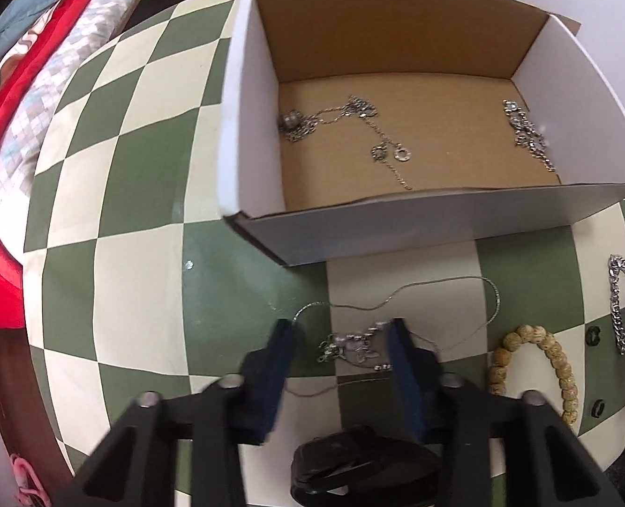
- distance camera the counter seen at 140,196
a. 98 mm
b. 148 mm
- b
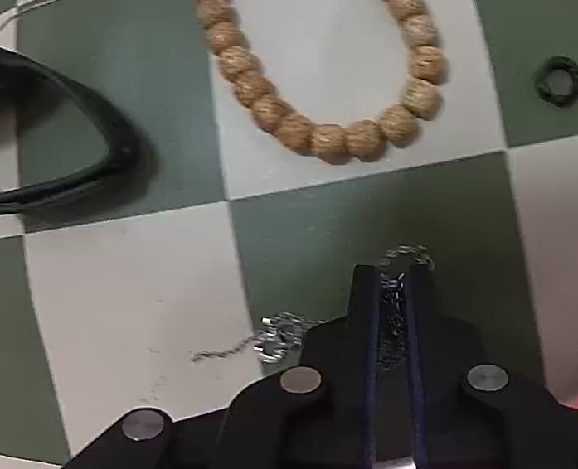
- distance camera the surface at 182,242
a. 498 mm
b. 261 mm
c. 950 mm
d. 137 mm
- d
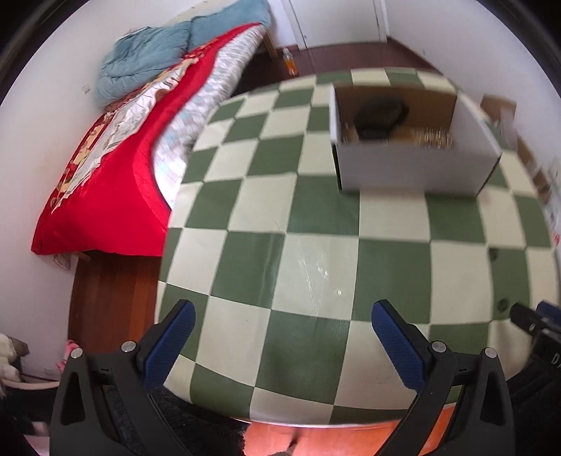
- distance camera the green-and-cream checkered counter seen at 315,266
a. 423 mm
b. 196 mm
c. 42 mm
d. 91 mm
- b
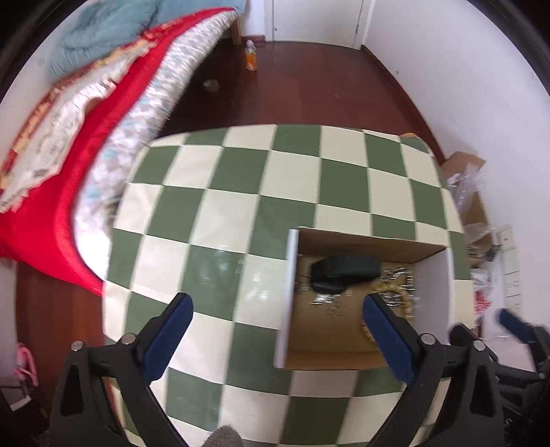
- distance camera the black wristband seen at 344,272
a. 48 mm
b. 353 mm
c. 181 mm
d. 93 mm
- c
